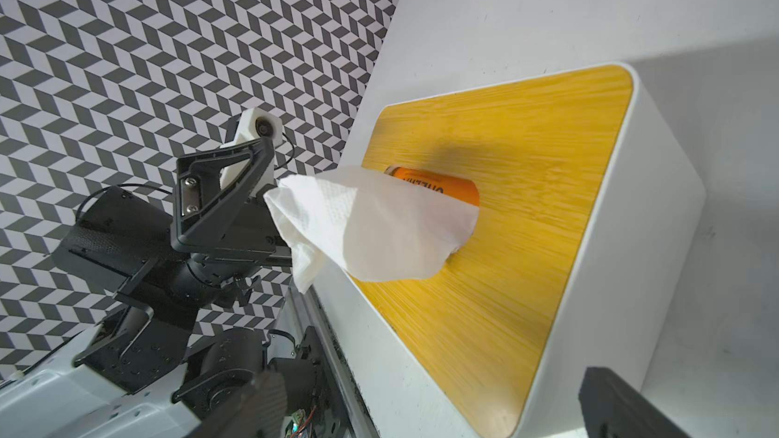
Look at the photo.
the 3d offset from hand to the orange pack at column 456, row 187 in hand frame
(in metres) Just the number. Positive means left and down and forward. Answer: -0.022, -0.026, +0.075
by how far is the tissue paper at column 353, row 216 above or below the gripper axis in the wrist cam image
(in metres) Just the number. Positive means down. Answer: -0.034
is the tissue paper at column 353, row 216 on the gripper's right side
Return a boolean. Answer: False
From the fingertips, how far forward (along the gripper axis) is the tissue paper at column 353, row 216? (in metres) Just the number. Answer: 0.033
